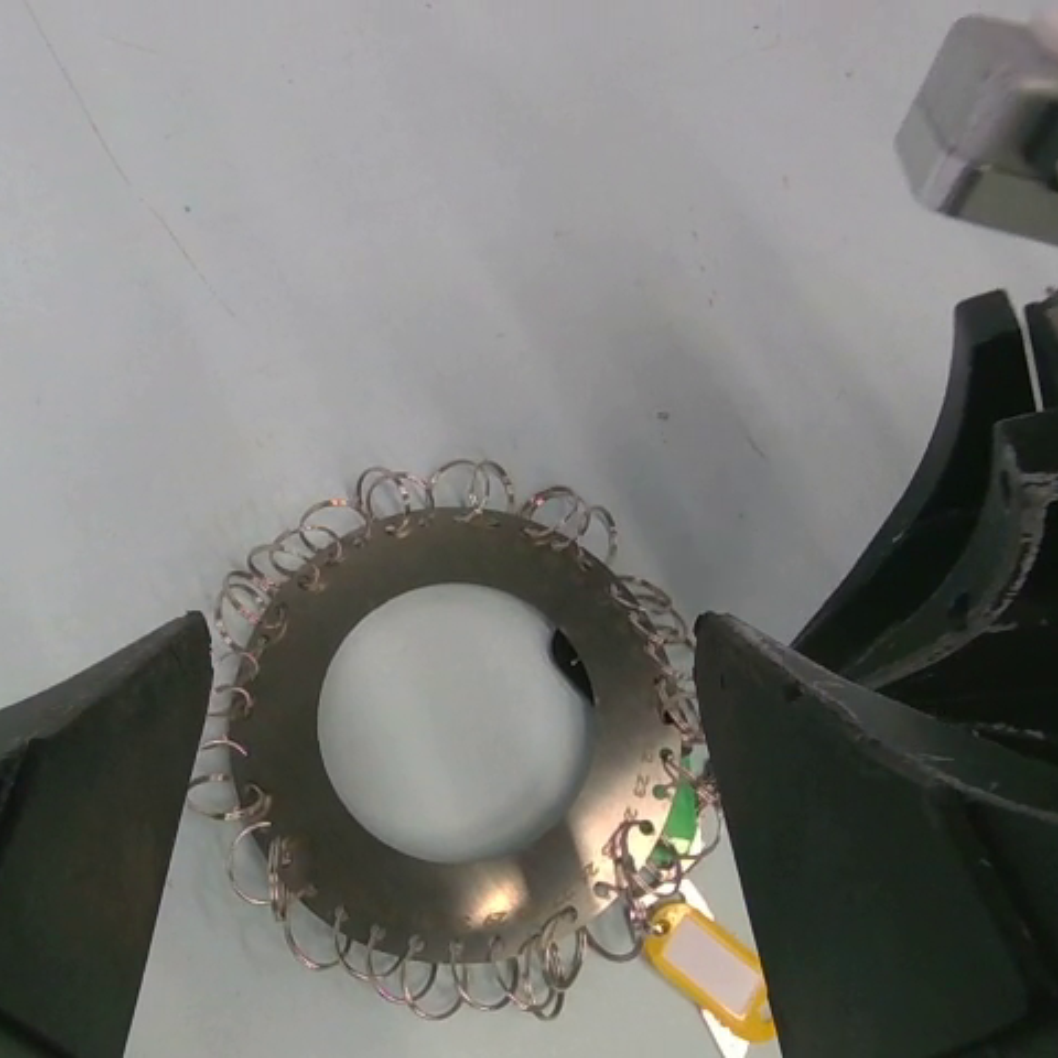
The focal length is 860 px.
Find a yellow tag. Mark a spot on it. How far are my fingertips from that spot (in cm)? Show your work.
Where the fingertips would meet: at (448, 638), depth ≈ 14.9 cm
Yellow tag: at (695, 953), depth ≈ 25.8 cm
Ahead = object depth − fingertip depth = 25.8 − 14.9 = 10.9 cm
Right of the fingertips ≈ 7.3 cm
Down from the fingertips ≈ 10.8 cm
Straight-line distance = √(ahead² + right² + down²) = √(10.9² + 7.3² + 10.8²) = 17.0 cm
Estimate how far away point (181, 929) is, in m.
0.24
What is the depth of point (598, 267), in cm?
34.6
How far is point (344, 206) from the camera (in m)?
0.34
